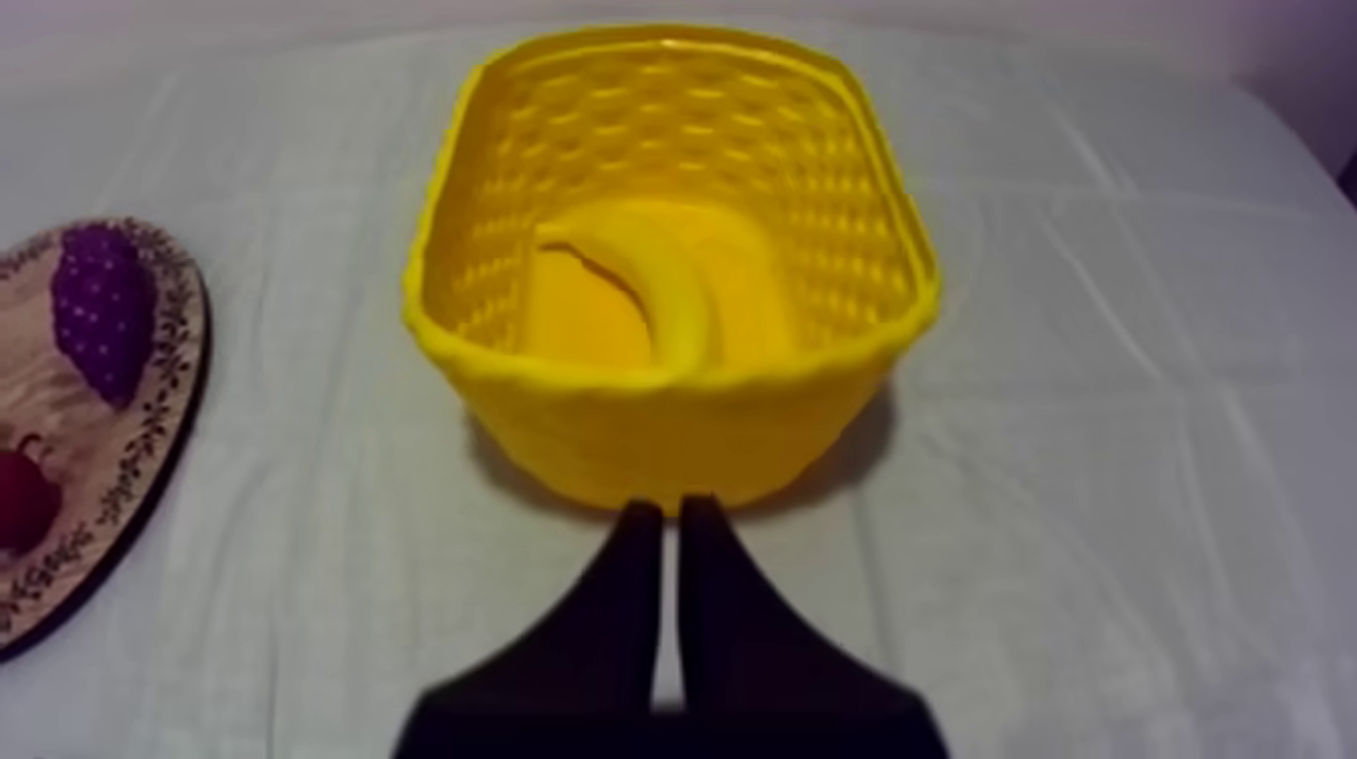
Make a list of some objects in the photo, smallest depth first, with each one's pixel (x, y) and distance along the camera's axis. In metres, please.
- brown patterned plate: [110, 467]; 0.297 m
- purple grape bunch: [103, 299]; 0.310 m
- yellow banana: [673, 297]; 0.377 m
- yellow basket: [661, 265]; 0.391 m

